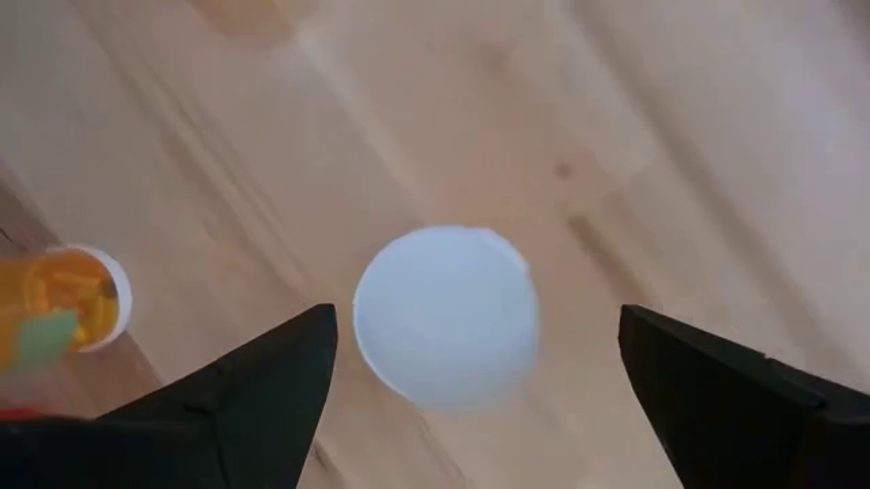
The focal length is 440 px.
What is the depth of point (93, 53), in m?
0.179
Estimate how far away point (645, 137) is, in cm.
15.9
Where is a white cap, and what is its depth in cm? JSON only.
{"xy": [445, 300], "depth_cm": 10.5}
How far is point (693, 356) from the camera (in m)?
0.080
